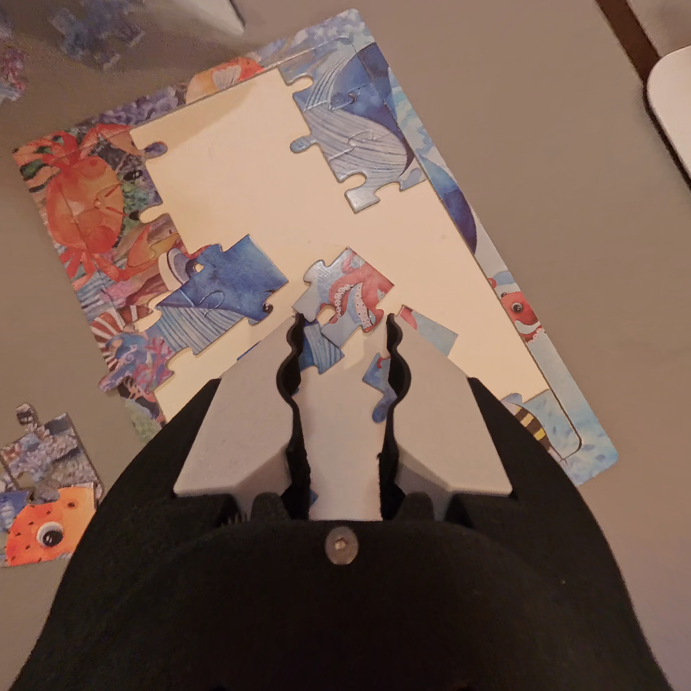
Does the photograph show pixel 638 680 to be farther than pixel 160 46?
No

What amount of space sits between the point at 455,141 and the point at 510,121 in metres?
0.036

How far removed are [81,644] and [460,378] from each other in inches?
3.78

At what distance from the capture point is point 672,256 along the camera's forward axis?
167 millimetres

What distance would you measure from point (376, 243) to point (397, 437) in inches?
4.77

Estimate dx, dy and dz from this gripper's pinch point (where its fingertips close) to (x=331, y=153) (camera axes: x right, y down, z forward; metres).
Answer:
(-0.009, -0.097, 0.016)

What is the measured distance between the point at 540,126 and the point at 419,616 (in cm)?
24.0

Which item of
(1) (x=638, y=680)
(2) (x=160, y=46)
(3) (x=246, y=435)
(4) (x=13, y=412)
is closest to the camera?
(1) (x=638, y=680)

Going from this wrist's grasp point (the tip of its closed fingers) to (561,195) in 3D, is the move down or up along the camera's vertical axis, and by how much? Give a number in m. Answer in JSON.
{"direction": "up", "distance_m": 0.073}

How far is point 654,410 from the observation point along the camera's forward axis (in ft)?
0.516

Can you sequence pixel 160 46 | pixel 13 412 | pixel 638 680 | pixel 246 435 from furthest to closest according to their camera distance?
pixel 160 46 → pixel 13 412 → pixel 246 435 → pixel 638 680

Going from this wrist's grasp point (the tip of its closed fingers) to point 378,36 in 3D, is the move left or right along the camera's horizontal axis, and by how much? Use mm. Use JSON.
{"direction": "right", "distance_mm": 20}

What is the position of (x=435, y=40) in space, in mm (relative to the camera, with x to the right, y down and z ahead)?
(55, -187, 178)

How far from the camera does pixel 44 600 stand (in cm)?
13.8

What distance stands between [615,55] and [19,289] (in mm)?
374

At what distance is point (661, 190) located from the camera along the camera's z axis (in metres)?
0.172

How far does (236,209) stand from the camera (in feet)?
0.536

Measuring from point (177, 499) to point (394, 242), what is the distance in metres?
0.151

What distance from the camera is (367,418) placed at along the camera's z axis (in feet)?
0.501

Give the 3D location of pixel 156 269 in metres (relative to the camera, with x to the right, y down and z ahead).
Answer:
(-0.103, -0.041, 0.159)

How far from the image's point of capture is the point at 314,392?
15.4 centimetres

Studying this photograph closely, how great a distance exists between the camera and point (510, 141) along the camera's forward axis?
0.566 ft

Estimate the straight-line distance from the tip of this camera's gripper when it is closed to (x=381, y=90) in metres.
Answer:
0.141

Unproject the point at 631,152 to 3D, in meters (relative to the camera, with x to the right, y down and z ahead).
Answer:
(0.171, -0.115, 0.174)

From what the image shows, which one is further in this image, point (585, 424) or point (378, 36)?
point (378, 36)

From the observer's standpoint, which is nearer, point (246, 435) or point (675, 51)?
point (246, 435)

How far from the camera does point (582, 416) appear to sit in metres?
0.156
